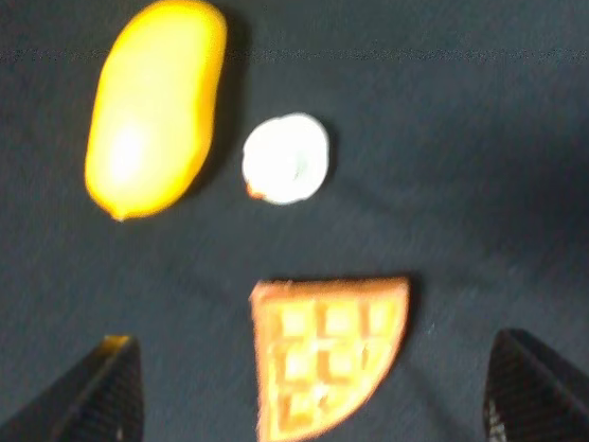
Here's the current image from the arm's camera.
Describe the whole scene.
A smooth yellow object shaped like a mango, a small round white item and a wedge-shaped piece of waffle, probably a toy, lie on a dark surface. Blurry dark gripper fingers show at the lower left and lower right corners, with a bit of orange-yellow at the tip of the left one.
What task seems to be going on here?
The gripper seems to be positioned over a few objects, perhaps to pick one up.
From where this photo was taken, how far away is pixel (281, 439)?
around 13.1in
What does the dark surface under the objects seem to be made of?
Black fabric or cloth
